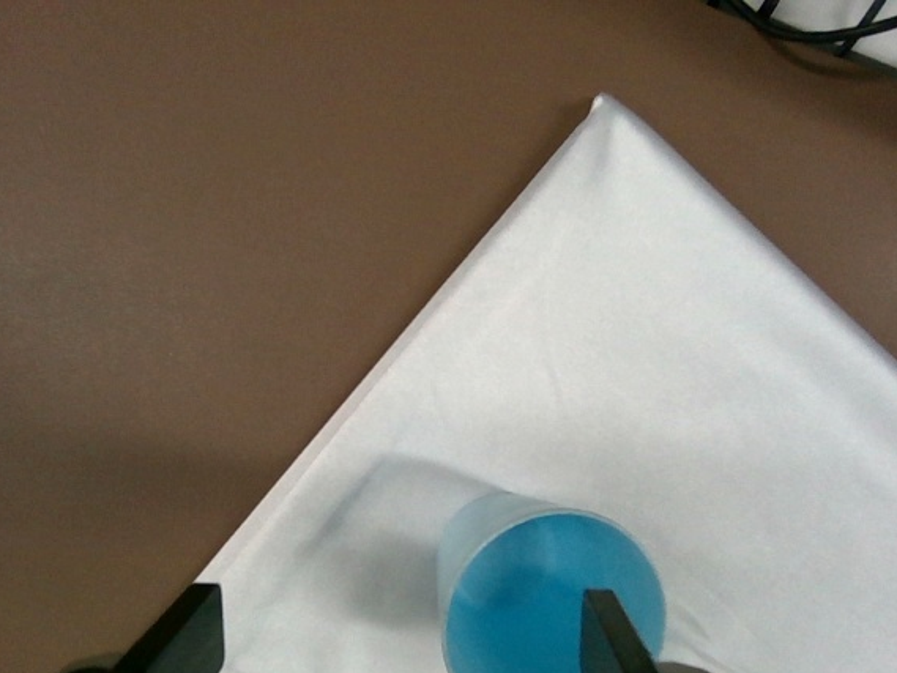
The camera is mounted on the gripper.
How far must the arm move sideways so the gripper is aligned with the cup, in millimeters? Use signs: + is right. 46
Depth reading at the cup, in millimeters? 281
